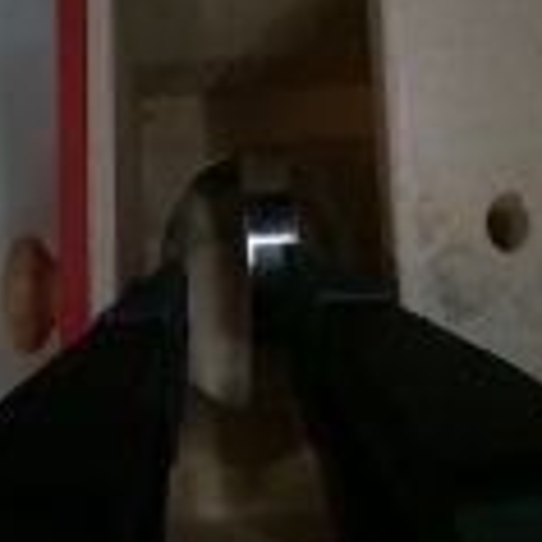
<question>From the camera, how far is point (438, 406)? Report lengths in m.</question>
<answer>Estimated at 0.089 meters.</answer>
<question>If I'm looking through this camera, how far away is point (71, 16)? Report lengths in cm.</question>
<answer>Maybe 13.7 centimeters.</answer>
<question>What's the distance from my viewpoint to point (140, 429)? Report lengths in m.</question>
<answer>It's 0.088 meters away.</answer>
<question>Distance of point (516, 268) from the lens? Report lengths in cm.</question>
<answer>About 13.7 centimeters.</answer>
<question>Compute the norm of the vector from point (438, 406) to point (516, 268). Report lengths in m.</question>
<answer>Around 0.056 meters, point to point.</answer>
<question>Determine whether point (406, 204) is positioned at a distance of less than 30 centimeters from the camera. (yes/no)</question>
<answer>yes</answer>
